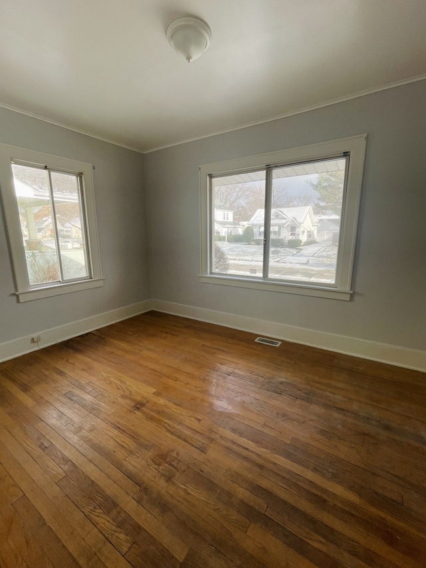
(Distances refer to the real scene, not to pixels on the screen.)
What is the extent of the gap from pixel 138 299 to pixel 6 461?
9.41 ft

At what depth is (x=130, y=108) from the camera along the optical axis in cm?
259

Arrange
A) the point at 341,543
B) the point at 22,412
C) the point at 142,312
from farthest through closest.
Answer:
1. the point at 142,312
2. the point at 22,412
3. the point at 341,543

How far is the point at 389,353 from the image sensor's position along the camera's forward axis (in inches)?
100

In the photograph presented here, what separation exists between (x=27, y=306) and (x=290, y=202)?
3.36 m

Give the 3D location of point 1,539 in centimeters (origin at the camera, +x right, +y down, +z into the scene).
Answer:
(-97, 117, 109)

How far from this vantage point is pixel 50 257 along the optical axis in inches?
118

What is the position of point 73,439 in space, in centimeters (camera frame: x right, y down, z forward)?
(-96, 106, 164)

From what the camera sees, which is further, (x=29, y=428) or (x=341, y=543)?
(x=29, y=428)

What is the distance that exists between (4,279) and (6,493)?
2.10 metres

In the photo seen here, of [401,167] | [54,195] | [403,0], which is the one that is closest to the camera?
[403,0]

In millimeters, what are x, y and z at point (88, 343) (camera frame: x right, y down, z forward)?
(-1587, 766, 3055)

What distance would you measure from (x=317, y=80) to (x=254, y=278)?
2123mm

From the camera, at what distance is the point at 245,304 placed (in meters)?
3.40

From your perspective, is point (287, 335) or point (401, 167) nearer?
point (401, 167)

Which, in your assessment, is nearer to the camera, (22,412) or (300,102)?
(22,412)

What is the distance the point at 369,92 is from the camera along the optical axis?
7.48 feet

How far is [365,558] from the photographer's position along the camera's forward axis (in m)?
1.03

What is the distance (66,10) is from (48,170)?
71.2 inches

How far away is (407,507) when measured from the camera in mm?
1227

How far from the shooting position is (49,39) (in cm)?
166

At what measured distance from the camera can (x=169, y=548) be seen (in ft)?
3.50

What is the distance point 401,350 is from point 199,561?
254cm
